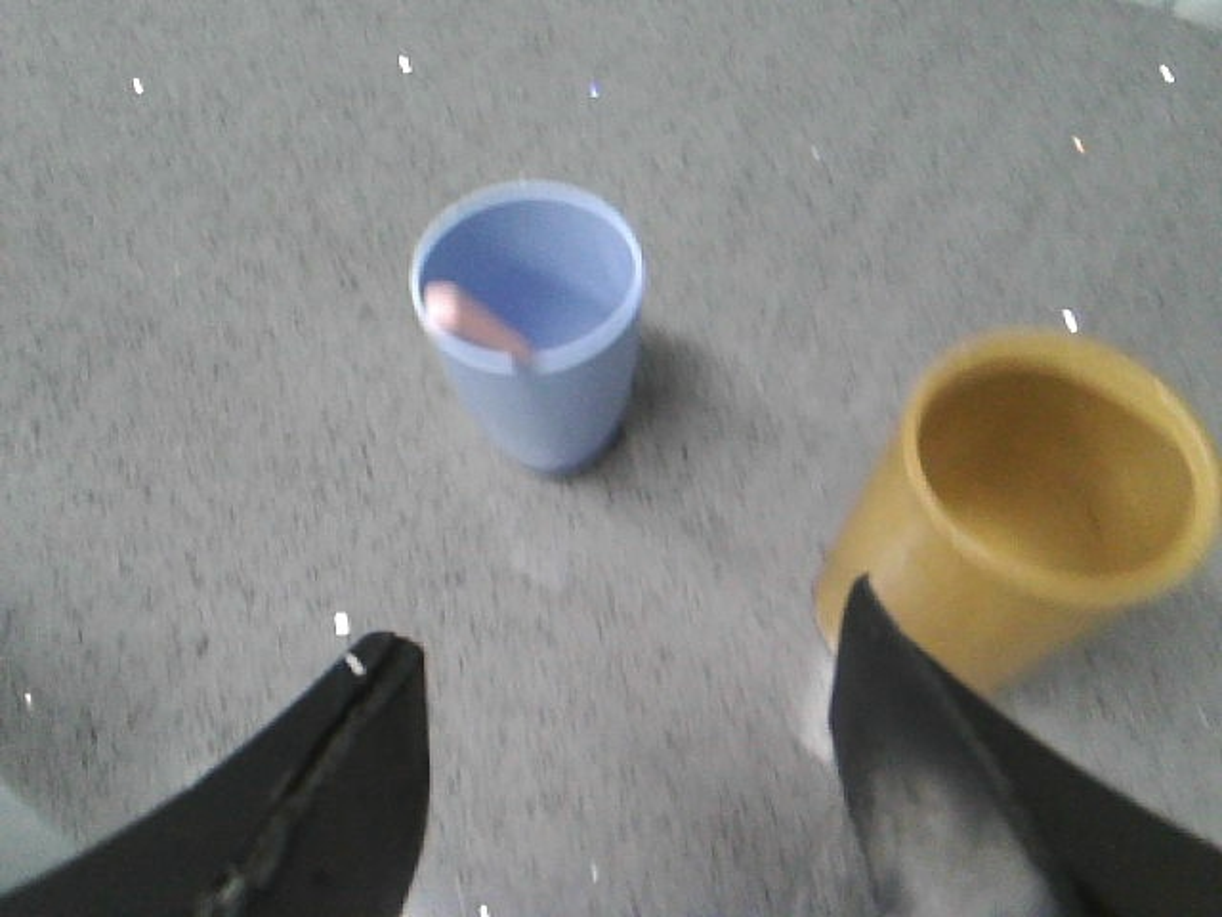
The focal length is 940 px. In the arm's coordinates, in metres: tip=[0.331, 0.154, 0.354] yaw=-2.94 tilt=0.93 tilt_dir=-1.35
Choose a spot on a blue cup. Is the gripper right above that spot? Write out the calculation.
Blue cup: pixel (545, 253)
Where the gripper would land: (649, 913)
Gap right in the image ≈ -0.030 m
Gap up in the image ≈ 0.213 m
Image right, in the arm's axes = (cos(yaw), sin(yaw)) = (cos(-2.94), sin(-2.94)) = (-0.980, -0.200)
Image up, in the arm's axes = (-sin(yaw), cos(yaw)) = (0.200, -0.980)
Move = gap right · image right + gap up · image up = -0.030 · (-0.980, -0.200) + 0.213 · (0.200, -0.980) = (0.072, -0.203) m
Goal = tip + move = (0.331, 0.154) + (0.072, -0.203) = (0.403, -0.049) m
Distance to move = √(0.072² + (-0.203)²) = 0.215 m
Lined up (within 0.02 m)? 0.215 ≥ 0.02, so no
